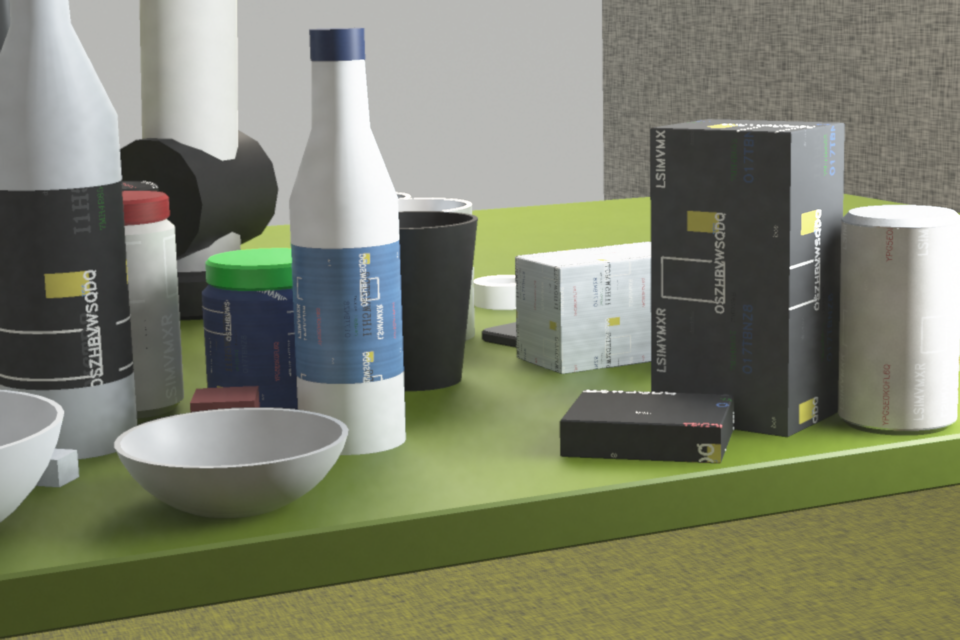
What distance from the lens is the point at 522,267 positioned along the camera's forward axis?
3.765 ft

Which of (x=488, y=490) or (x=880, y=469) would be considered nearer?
(x=488, y=490)

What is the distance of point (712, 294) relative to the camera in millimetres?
960

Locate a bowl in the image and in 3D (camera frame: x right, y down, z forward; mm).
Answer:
(232, 447), at (-130, 67, 891)

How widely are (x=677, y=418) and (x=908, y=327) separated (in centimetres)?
13.9

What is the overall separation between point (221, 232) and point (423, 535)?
0.582 meters

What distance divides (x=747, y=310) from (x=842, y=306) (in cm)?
5.6

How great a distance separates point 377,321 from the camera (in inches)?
36.44

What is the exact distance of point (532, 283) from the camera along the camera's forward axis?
1.138 metres

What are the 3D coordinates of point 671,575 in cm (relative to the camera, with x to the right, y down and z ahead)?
(31.4, 42.0, 278.2)

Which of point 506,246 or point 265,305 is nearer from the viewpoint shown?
point 265,305

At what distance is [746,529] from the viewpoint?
3008 mm

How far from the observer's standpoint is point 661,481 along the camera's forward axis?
87.5 cm

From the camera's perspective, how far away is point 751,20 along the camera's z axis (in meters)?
5.544

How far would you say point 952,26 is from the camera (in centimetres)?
474.6

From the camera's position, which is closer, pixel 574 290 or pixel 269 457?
pixel 269 457

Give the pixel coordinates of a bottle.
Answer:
(346, 257)

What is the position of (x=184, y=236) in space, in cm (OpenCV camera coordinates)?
(-23.1, -6.5, 132.4)
